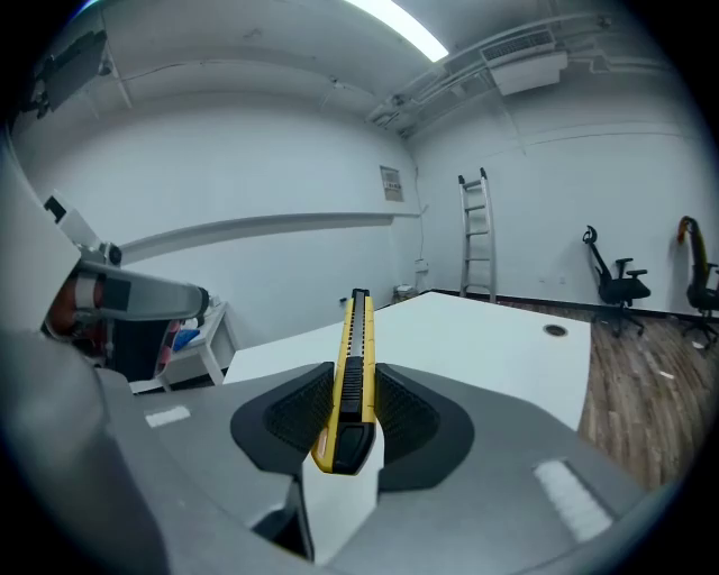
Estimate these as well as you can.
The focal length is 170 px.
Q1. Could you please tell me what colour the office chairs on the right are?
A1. The office chairs are mostly black.

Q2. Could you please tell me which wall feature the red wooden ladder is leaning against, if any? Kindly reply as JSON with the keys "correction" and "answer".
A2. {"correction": "The ladder is silvery grey and looks metallic, not red and wooden.", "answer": "It stands against a plain white wall, near the corner of the room."}

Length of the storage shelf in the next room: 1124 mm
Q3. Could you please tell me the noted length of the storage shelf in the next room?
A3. 1124 mm

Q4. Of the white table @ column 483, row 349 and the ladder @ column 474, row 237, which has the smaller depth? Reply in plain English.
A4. Between the white table @ column 483, row 349 and the ladder @ column 474, row 237, the one that comes first in depth is the white table.

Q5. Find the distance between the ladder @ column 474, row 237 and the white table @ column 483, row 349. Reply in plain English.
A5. The straight-line distance between the ladder @ column 474, row 237 and the white table @ column 483, row 349 is 2.50 meters.

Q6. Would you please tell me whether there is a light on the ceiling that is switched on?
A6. Yes, a bright light is on overhead.

